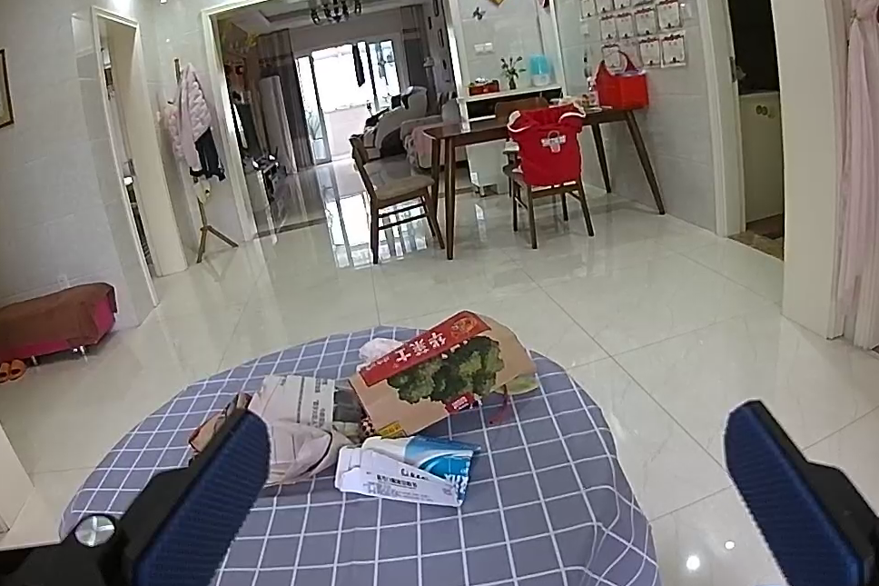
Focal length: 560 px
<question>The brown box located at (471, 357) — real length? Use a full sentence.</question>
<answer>Measured along its longest side, the brown box located at (471, 357) is about 0.166 metres.</answer>
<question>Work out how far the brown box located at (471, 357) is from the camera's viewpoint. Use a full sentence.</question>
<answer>The range from the camera to the brown box located at (471, 357) is 0.545 metres.</answer>
